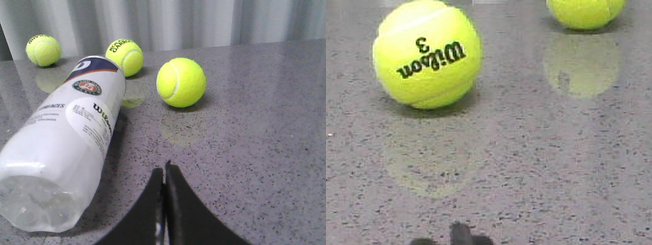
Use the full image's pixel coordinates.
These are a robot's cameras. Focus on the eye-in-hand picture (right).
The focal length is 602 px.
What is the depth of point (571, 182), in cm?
29.9
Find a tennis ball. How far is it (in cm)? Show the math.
Position in the image: (428, 53)
Edges: (410, 106), (444, 2)
Size in the image = sqrt((444 - 410)**2 + (106 - 2)**2) = 109 px
Real size ~ 6.7 cm
Distance = focal length * real size / size in the image = 602 * 6.7 / 109 = 37.0 cm
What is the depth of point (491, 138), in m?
0.35
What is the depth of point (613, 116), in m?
0.37
